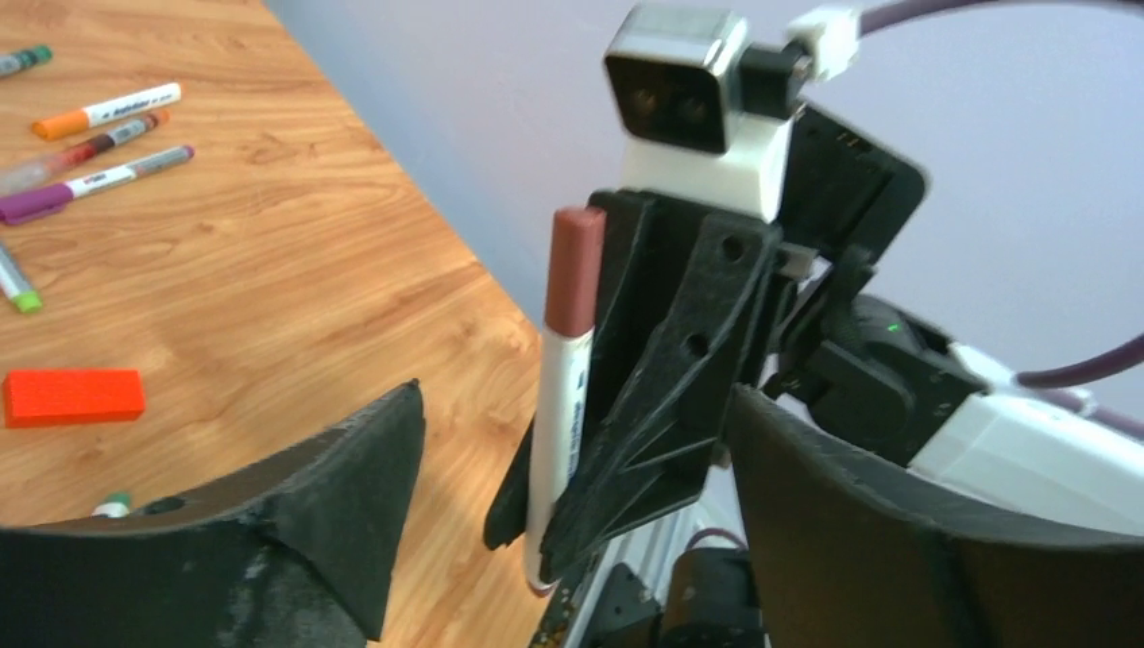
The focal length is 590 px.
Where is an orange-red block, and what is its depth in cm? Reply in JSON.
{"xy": [53, 397], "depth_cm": 27.3}
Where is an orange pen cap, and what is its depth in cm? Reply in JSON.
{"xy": [65, 124], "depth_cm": 36.2}
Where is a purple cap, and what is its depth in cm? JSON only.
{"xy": [30, 205], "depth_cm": 31.8}
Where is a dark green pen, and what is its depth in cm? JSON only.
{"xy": [30, 57], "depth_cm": 37.3}
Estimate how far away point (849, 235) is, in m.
0.26
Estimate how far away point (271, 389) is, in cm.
37.3
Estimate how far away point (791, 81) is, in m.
0.17
